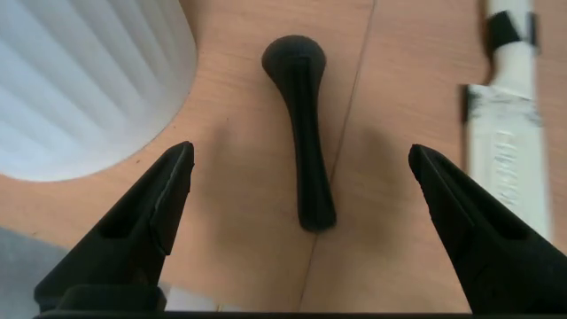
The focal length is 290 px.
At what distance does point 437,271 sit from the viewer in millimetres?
176

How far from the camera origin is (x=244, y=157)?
200mm

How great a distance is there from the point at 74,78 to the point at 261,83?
0.384 feet

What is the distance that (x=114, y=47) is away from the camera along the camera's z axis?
142 millimetres

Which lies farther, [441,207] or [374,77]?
[374,77]

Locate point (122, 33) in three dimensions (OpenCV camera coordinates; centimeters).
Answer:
(-7.8, -6.2, 14.2)

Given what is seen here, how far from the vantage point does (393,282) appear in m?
0.174

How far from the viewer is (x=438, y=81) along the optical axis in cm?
21.1

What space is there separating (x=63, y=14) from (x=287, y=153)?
0.136 meters

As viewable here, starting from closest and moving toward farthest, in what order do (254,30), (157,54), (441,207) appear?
1. (441,207)
2. (157,54)
3. (254,30)

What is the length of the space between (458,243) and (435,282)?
0.103 meters

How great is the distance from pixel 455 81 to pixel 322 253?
0.517ft

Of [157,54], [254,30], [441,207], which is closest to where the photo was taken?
[441,207]

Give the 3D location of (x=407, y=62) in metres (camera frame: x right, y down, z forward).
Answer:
(0.095, -0.072, 0.216)

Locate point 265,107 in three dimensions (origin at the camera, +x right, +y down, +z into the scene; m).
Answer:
(-0.012, -0.037, 0.210)

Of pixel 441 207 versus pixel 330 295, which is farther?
pixel 330 295

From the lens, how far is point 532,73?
202mm

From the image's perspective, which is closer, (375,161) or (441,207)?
(441,207)

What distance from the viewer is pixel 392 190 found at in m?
0.190

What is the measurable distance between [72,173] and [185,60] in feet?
0.361

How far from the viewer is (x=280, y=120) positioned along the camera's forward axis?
207 millimetres

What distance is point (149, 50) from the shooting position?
0.532ft

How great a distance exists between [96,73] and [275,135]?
0.110m
